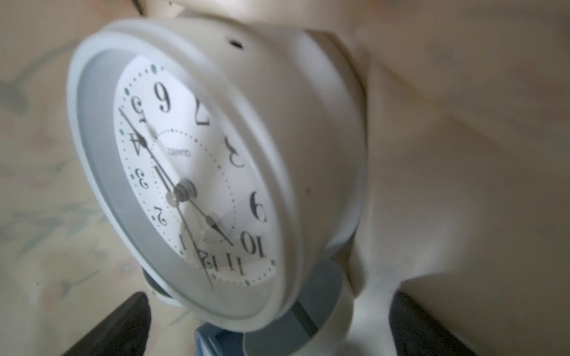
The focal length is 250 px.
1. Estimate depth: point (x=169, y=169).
Depth: 0.094 m.
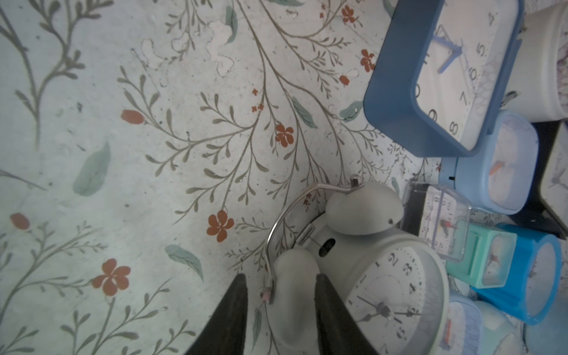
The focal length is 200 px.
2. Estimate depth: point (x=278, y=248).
Depth: 0.150 m.
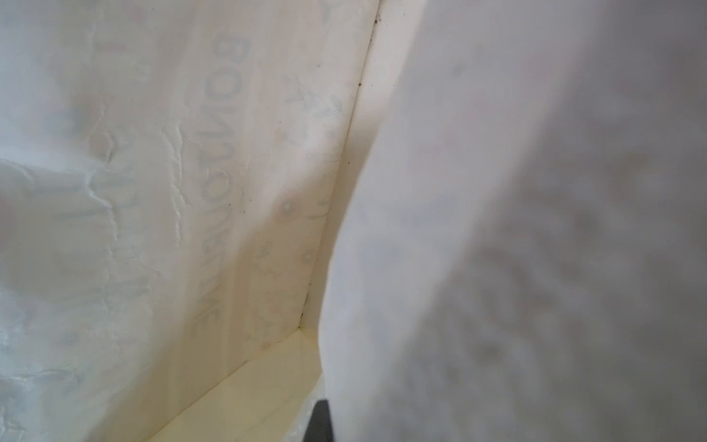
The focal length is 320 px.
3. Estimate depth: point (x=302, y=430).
Depth: 0.086 m.
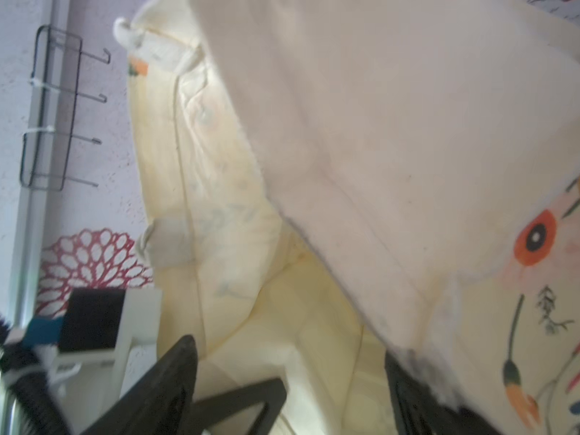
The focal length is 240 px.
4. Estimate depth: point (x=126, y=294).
Depth: 0.145 m.
